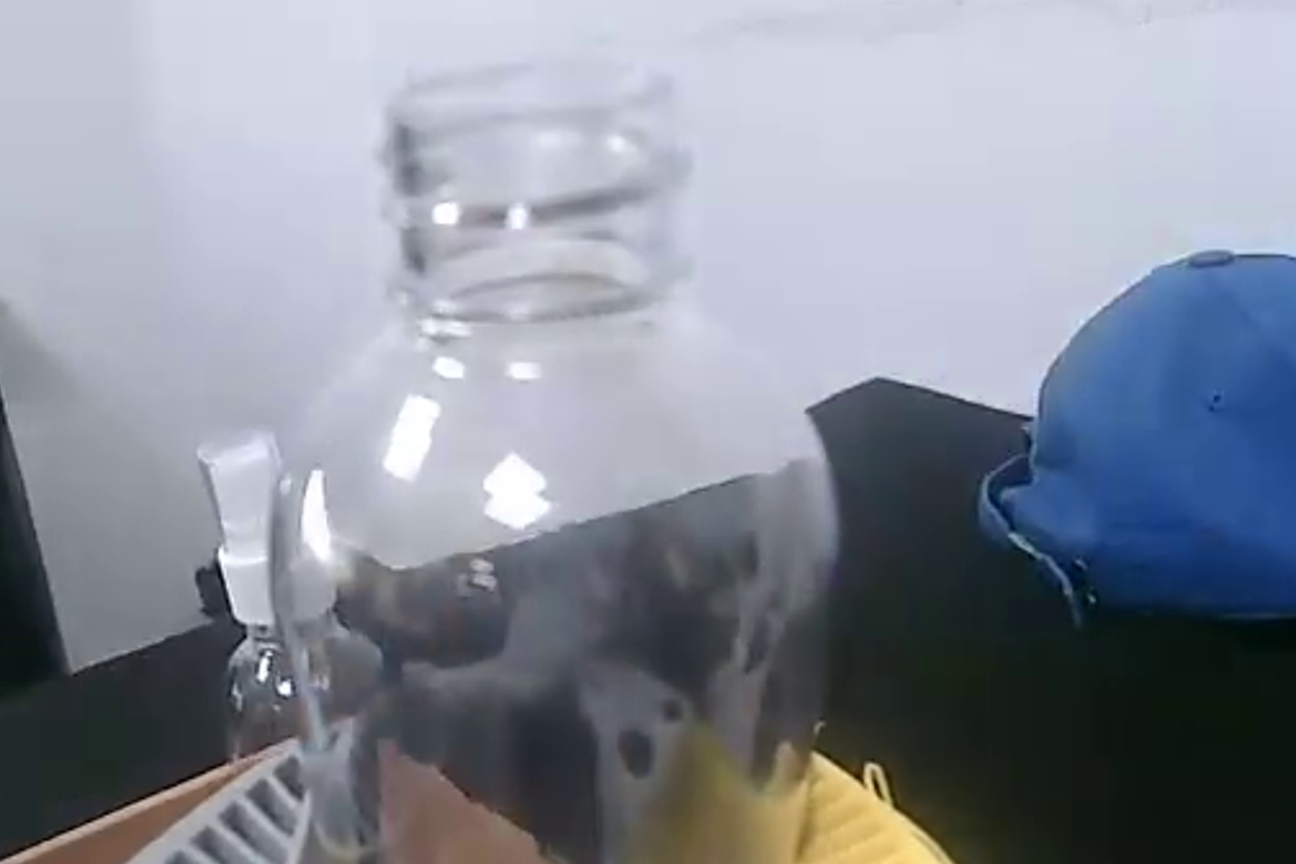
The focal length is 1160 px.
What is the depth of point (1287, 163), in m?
0.612
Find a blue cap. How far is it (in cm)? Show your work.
Location: (1184, 482)
Edge pixels: (1168, 266), (1168, 608)
Apparent size = 608 - 266 = 342 px
Actual size ≈ 14.8 cm
Distance from the camera = focal length · actual size / apparent size = 1160 · 14.8 / 342 = 50.2 cm
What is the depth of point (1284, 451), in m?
0.471
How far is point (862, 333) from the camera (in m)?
0.812
